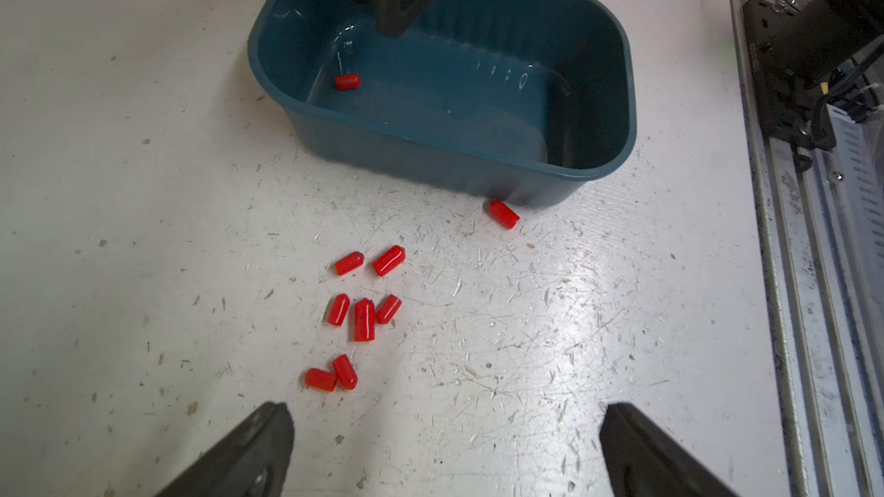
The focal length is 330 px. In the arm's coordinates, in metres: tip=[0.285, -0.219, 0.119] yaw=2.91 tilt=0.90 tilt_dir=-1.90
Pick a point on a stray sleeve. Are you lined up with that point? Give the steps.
Stray sleeve: at (502, 214)
Where the gripper would land if it went straight down: (426, 402)
Gap right in the image ~ 0.053 m
Gap up in the image ~ 0.115 m
Image right, in the arm's axes = (cos(yaw), sin(yaw)) = (cos(2.91), sin(2.91)) = (-0.973, 0.230)
Image up, in the arm's axes = (-sin(yaw), cos(yaw)) = (-0.230, -0.973)
Move = gap right * image right + gap up * image up = 0.053 * (-0.973, 0.230) + 0.115 * (-0.230, -0.973) = (-0.078, -0.100) m
Target = tip + move = (0.285, -0.219) + (-0.078, -0.100) = (0.207, -0.319) m
Distance to move = sqrt((-0.078)**2 + (-0.100)**2) = 0.127 m
Lined up (within 0.02 m)? 0.127 >= 0.02, so no
